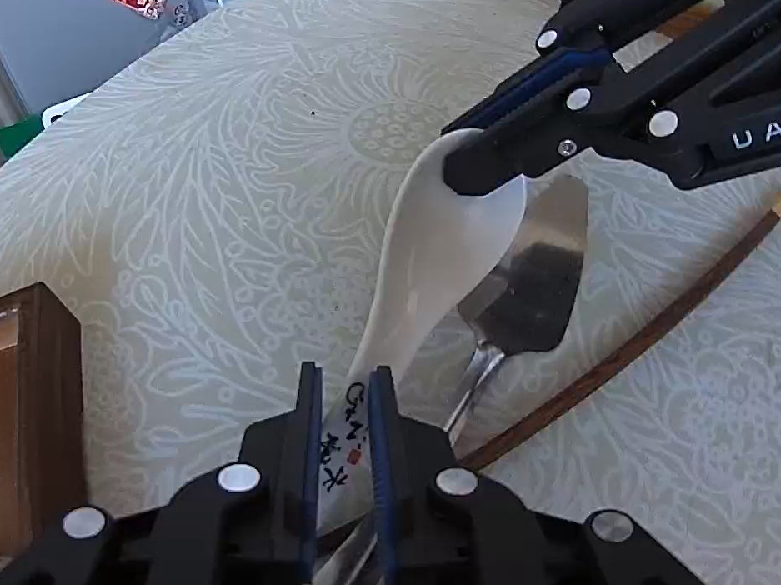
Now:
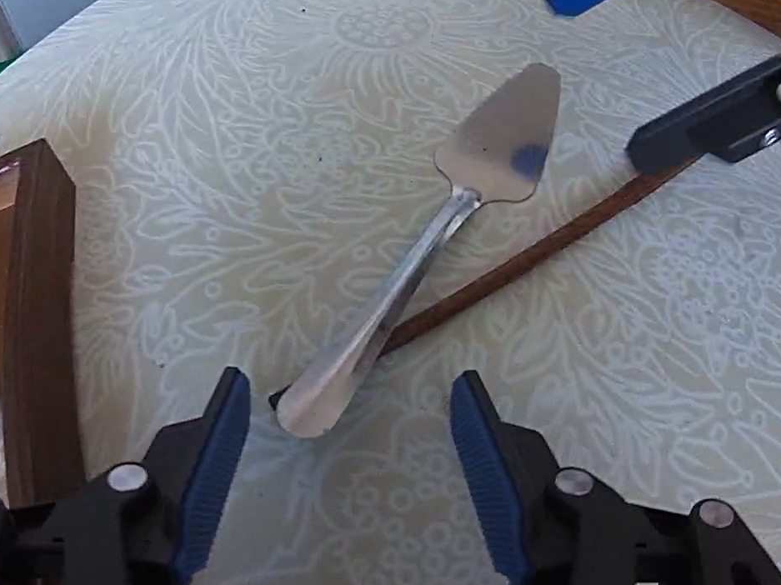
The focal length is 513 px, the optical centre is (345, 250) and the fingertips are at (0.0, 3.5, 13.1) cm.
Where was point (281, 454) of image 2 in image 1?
out of view
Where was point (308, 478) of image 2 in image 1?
out of view
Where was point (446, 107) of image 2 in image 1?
[468, 235]
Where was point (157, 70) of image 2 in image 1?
[159, 185]
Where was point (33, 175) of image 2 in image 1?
[34, 322]
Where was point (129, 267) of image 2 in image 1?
[141, 426]
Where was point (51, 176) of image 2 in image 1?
[52, 320]
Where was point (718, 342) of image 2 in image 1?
[742, 488]
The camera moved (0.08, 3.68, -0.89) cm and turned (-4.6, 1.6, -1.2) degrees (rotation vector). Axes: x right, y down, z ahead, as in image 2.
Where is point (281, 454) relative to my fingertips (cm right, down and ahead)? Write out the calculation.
In image 1: out of view, so can't triangulate
Estimated depth ≈ 12.2 cm
Right of the camera ≈ -1.6 cm
Down from the camera ≈ 5.2 cm
From the fingertips = (right, down, depth) - fingertips = (-1.6, 5.2, 12.2) - (0.0, 3.5, 13.1) = (-1.6, 1.7, -0.9) cm
Between the fingers? maybe
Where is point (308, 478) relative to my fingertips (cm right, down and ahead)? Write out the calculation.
In image 1: out of view, so can't triangulate
Estimated depth ≈ 11.8 cm
Right of the camera ≈ -0.9 cm
Down from the camera ≈ 5.7 cm
From the fingertips = (right, down, depth) - fingertips = (-0.9, 5.7, 11.8) - (0.0, 3.5, 13.1) = (-0.9, 2.2, -1.3) cm
Between the fingers? maybe
